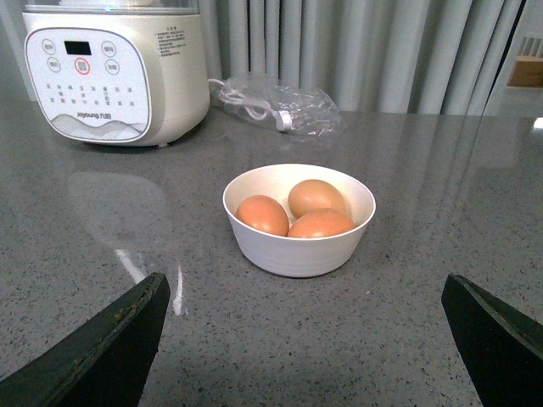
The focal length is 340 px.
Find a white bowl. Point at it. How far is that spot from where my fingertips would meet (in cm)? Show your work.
Where the fingertips would meet: pixel (298, 283), depth ≈ 10.0 cm
White bowl: pixel (283, 256), depth ≈ 23.0 cm
Forward = object depth - fingertip depth = 23.0 - 10.0 = 13.0 cm
Right of the fingertips ≈ 0.0 cm
Down from the fingertips ≈ 1.1 cm
Total distance = √(forward² + right² + down²) = √(13.0² + 0.0² + 1.1²) = 13.0 cm
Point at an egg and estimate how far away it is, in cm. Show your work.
Pixel: (260, 212)
Edges: (242, 202), (288, 225)
Size in pixels = √((288 - 242)² + (225 - 202)²) = 51 px
Actual size ≈ 4.2 cm
Distance = focal length × actual size / size in pixels = 340 × 4.2 / 51 = 28.0 cm
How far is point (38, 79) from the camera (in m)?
0.401
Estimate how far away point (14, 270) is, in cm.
25.5
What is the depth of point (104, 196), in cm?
35.4
